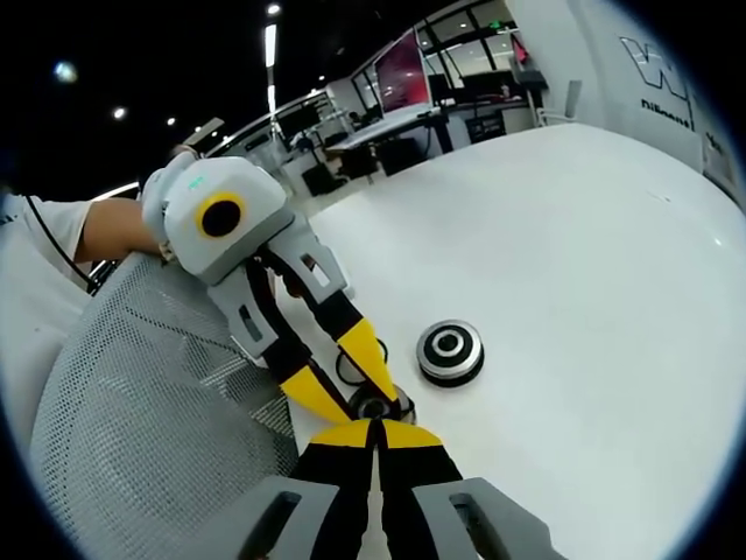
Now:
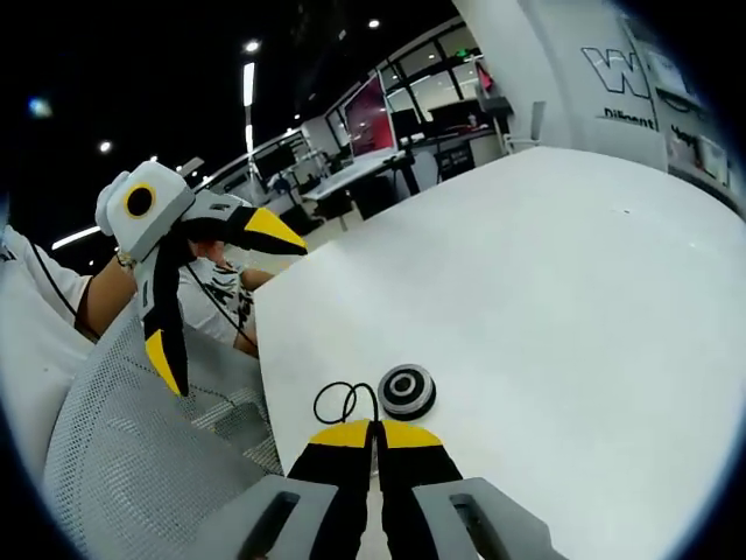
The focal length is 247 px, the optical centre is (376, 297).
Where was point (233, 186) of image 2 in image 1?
[254, 145]
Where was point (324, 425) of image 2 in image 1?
[348, 387]
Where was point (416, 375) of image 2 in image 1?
[463, 333]
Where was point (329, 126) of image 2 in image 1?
[355, 88]
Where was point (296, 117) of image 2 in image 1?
[321, 78]
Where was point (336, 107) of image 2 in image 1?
[362, 70]
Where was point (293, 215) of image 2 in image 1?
[315, 174]
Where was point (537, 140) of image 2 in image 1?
[572, 118]
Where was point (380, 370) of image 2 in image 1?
[420, 326]
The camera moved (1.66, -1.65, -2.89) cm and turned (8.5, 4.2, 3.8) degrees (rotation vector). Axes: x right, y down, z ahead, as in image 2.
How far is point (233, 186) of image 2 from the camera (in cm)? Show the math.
In image 1: (254, 145)
Lens distortion: too large to triangulate
Estimated depth ≈ 358.7 cm
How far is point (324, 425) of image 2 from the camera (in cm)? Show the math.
In image 1: (348, 387)
Lens distortion: too large to triangulate
Estimated depth ≈ 18.9 cm
